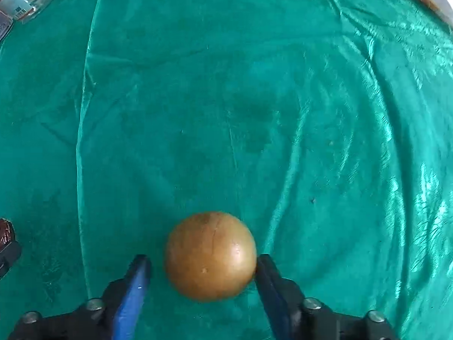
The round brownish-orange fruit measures 1.7 in across.
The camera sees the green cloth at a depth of 5.3 in.
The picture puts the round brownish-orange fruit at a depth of 3.9 in.
